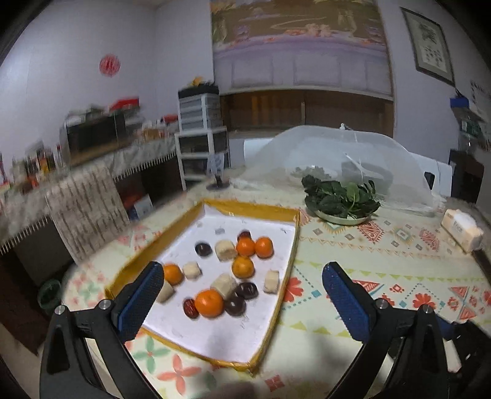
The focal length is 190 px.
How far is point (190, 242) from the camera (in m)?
0.361
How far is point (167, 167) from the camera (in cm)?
168.4
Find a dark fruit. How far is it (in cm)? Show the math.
Location: (246, 290)
Opposite edges: (236, 294), (257, 287)
Size in the image = sqrt((257 - 236)**2 + (294 - 287)**2) = 22 px
Real size ~ 2.8 cm
Depth = focal length * real size / size in the image = 190 * 2.8 / 22 = 24.2 cm
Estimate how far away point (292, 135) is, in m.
0.594
